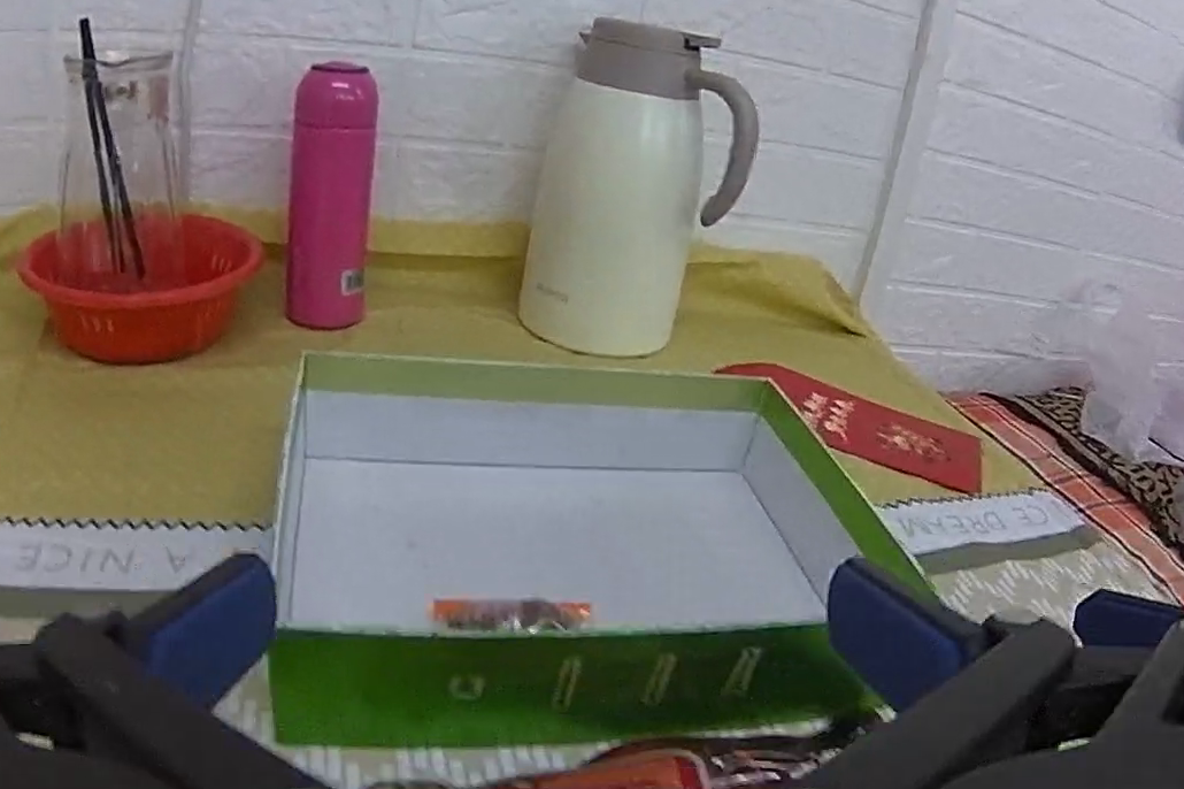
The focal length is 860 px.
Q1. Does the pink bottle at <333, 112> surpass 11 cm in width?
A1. no

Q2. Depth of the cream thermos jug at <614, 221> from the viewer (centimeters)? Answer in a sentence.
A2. In this image, the depth of the cream thermos jug at <614, 221> is roughly 63.4 cm.

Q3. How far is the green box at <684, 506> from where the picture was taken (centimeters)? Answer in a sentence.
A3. From where the picture was taken, the green box at <684, 506> is about 49.4 cm away.

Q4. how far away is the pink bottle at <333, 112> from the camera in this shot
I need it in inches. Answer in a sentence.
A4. The z-distance from the camera to the pink bottle at <333, 112> is 22.5 in.

